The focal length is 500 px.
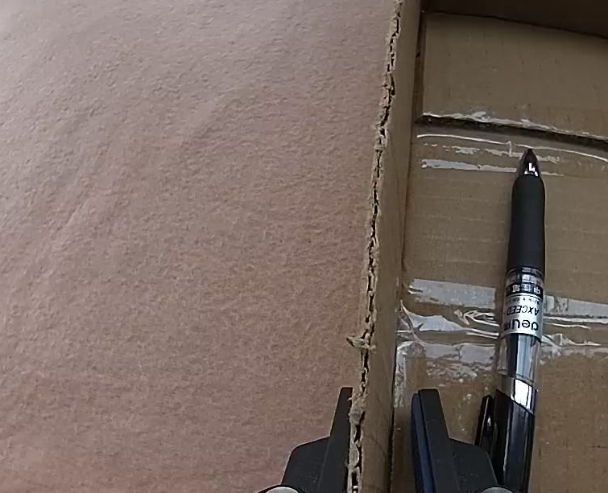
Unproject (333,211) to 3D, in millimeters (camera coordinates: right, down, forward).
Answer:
(10, -12, 166)

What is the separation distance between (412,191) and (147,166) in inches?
3.97

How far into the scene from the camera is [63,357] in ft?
0.490

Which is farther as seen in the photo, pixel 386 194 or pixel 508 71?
pixel 508 71

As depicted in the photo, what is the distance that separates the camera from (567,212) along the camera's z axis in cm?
15.3

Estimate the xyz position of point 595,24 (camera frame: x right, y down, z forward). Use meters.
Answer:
(0.137, -0.112, 0.195)

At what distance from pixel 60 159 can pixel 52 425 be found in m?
0.111

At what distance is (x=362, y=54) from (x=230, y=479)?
176 millimetres

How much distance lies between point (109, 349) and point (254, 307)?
0.163 ft

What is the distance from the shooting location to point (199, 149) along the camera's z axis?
0.187 m

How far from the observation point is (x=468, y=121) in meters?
0.175

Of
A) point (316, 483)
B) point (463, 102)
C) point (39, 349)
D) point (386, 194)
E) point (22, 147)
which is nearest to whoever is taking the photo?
point (316, 483)

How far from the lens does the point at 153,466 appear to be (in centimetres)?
13.0

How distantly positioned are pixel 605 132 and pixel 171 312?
6.91 inches

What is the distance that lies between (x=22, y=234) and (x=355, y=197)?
13.3 centimetres

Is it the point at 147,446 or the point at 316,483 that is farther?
the point at 147,446

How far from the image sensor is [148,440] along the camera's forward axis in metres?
0.134

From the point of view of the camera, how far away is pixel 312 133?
18.5 cm

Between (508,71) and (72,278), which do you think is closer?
(72,278)

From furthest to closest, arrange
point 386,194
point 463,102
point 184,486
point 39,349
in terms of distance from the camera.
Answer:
point 463,102 > point 39,349 > point 184,486 > point 386,194

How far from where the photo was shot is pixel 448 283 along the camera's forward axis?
14.5 centimetres

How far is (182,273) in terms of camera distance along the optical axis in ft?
0.526

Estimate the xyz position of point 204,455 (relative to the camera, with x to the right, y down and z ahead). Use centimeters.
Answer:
(-3.0, 5.8, 13.1)
